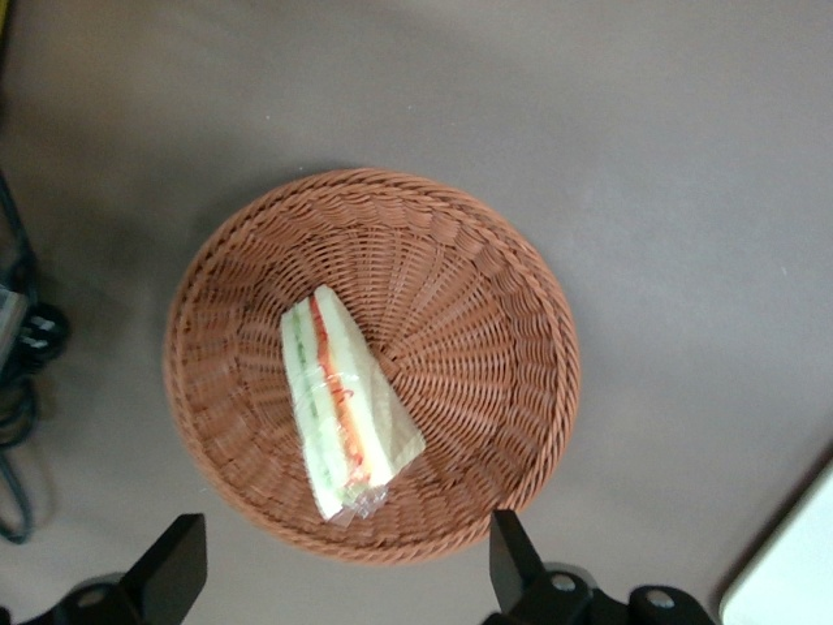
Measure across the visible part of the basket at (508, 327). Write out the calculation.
Actual size ≈ 28.6 cm
Edge pixels: (215, 484), (531, 246)
Apparent size = √((531 - 215)² + (484 - 246)²) = 396 px
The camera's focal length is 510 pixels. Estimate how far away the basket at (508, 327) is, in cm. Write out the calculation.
Distance = focal length · actual size / apparent size = 510 · 28.6 / 396 = 36.8 cm
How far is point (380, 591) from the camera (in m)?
0.457
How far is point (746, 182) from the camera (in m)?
0.367
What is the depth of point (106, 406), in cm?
42.5
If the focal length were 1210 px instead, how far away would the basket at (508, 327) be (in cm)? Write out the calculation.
Distance = focal length · actual size / apparent size = 1210 · 28.6 / 396 = 87.4 cm
